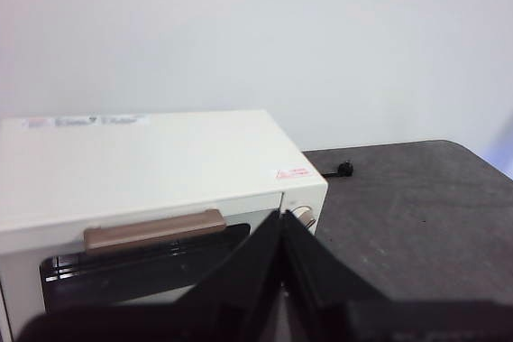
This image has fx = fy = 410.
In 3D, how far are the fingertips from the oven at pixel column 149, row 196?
33.2 cm from the fingertips.
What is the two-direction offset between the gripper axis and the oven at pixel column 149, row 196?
It's 13.7 cm left and 13.1 cm down in the gripper's frame.
